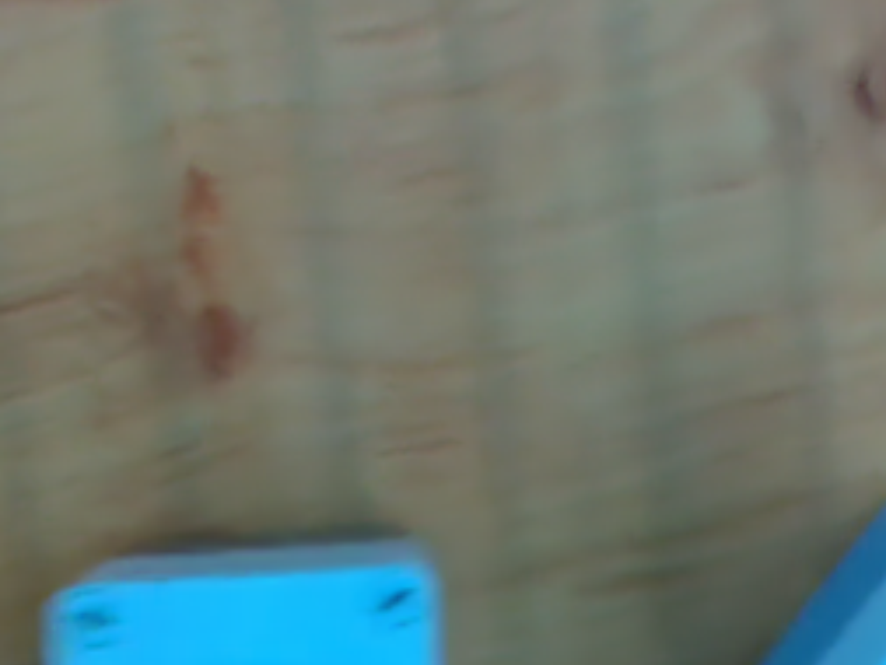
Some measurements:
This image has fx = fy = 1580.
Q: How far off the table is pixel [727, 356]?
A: 0.0 cm
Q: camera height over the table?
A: 40.1 cm
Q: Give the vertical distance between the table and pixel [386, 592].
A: 8.4 cm
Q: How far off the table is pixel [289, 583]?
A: 8.4 cm
